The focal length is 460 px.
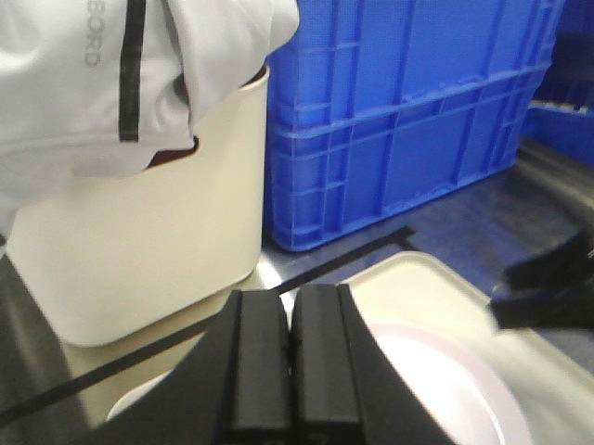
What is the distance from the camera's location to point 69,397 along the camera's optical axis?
40.4 cm

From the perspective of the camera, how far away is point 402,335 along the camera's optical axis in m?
0.436

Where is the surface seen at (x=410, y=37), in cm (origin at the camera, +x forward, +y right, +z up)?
(46.0, 12.4, 16.5)

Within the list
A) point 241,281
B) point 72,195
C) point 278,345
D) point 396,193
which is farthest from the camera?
point 396,193

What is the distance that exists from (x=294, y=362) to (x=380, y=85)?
43.0cm

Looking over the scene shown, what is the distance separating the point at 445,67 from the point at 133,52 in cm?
38.7

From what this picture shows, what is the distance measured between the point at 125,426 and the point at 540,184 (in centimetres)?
72.7

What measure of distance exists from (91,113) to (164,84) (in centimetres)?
4.0

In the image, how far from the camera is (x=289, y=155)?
470mm

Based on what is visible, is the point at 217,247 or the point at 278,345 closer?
the point at 278,345

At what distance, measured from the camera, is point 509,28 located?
21.10 inches

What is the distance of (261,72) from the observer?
15.94 inches

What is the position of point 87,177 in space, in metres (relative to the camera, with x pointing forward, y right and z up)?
(0.272, -0.117, 0.015)

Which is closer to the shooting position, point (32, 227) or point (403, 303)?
point (32, 227)

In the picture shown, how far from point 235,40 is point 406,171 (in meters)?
0.366

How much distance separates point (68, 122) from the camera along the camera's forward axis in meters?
0.234

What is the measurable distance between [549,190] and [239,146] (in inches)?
19.46

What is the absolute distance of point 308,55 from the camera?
1.360 ft

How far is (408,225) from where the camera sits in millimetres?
593

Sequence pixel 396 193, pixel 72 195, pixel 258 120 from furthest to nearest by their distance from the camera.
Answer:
1. pixel 396 193
2. pixel 258 120
3. pixel 72 195

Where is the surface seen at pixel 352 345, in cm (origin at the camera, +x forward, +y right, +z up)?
(9.0, 1.3, -2.8)

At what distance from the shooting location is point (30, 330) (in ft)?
1.510
